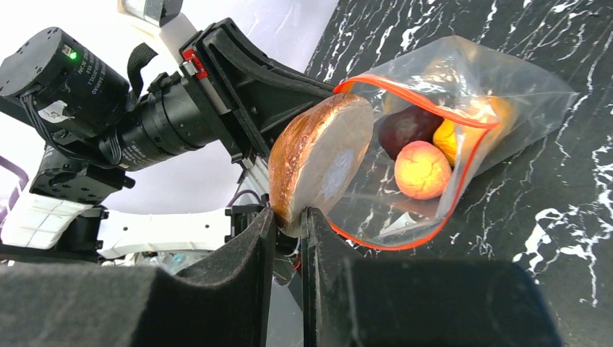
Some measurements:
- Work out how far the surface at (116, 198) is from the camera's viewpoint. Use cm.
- 71.6 centimetres
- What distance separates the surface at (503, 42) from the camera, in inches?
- 15.2 inches
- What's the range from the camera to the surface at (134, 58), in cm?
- 22.8 centimetres
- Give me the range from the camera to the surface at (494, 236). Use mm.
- 342 millimetres
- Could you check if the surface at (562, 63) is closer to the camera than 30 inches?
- Yes
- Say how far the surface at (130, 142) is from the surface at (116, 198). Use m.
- 0.555 metres
